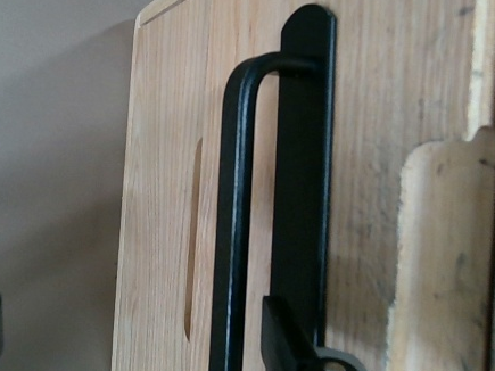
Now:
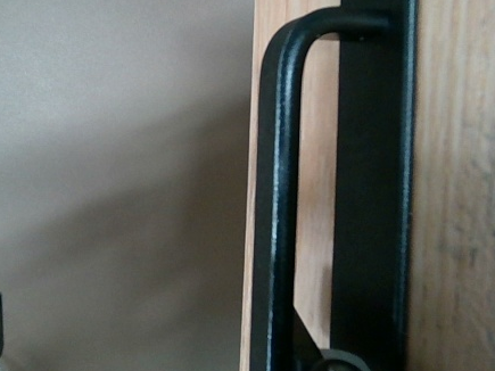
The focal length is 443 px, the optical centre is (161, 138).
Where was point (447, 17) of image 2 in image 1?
moved
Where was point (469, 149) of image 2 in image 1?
moved
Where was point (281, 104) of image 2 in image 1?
moved
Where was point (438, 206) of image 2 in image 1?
moved
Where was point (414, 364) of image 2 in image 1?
on the gripper
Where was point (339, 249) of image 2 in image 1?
on the gripper
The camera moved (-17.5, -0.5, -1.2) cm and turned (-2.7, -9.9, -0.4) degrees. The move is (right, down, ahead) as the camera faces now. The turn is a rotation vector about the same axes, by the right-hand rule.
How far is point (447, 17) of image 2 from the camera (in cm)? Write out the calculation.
Match in image 1: it moved, so can't triangulate
Depth ≈ 9.9 cm
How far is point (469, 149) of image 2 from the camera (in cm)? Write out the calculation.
Match in image 1: it moved, so can't triangulate
Depth ≈ 9.4 cm
